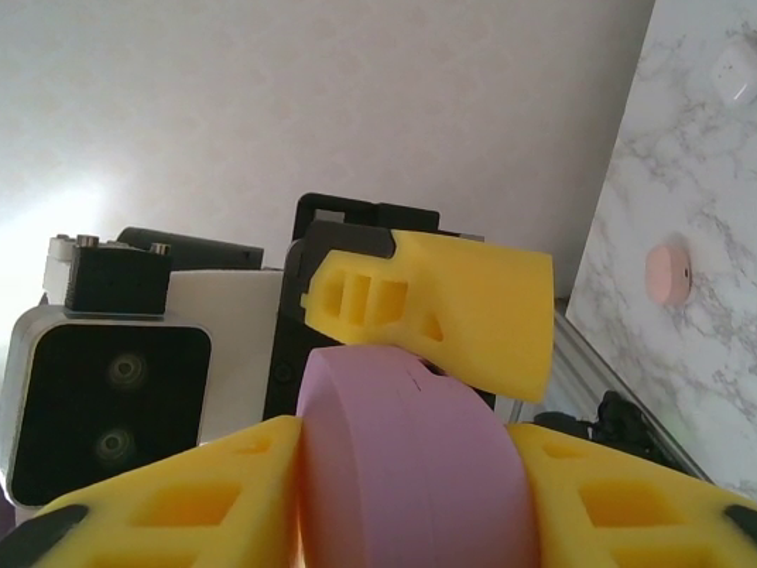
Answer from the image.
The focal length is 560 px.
Q1. If you measured from the camera, would the peach bud @ 670,273 or the case @ 406,457 be closer?
A1. the case

Q2. The peach bud @ 670,273 — how long is it?
A2. 0.061 metres

Q3. What's the camera's distance to the white bud @ 740,72?
A3. 0.480 metres

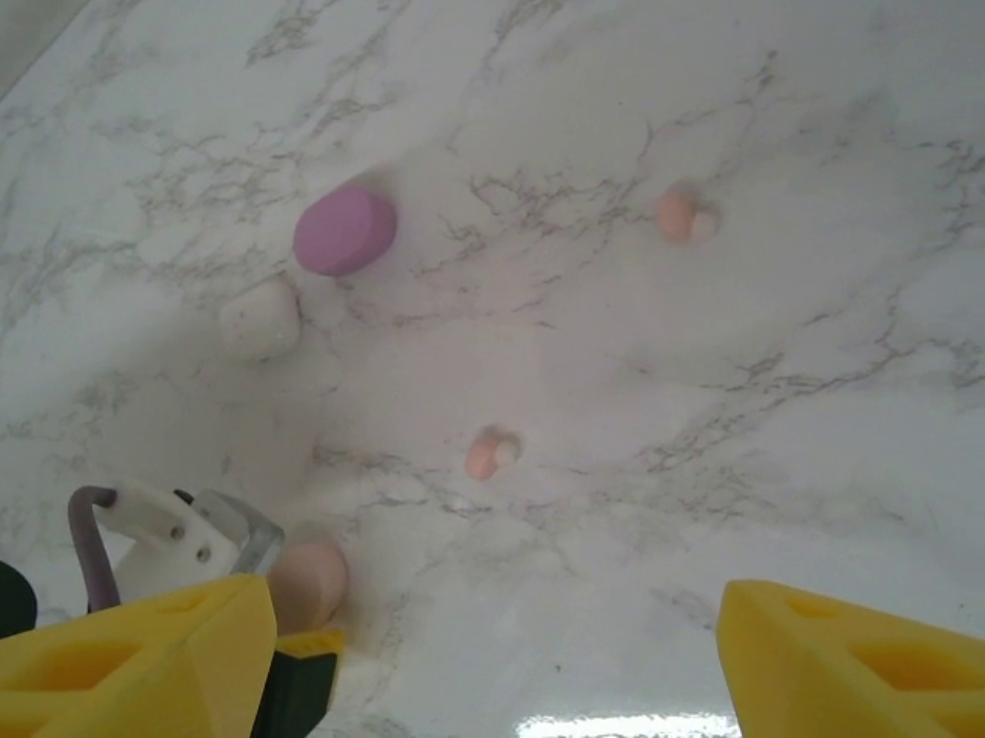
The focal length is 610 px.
Q4. What's the camera's distance to the white case @ 259,319?
A4. 0.360 metres

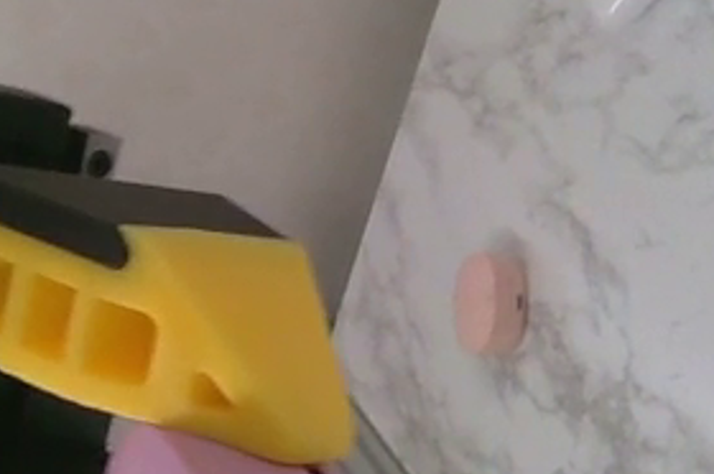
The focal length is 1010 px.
Q5. What's the camera's distance to the peach-pink case @ 493,301?
A5. 0.562 metres

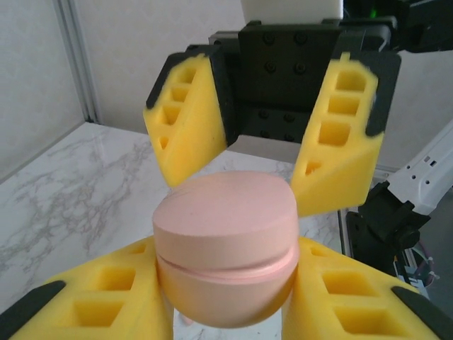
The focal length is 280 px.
Q6. What's the camera's distance to the shut pink charging case @ 225,248?
A6. 0.057 metres

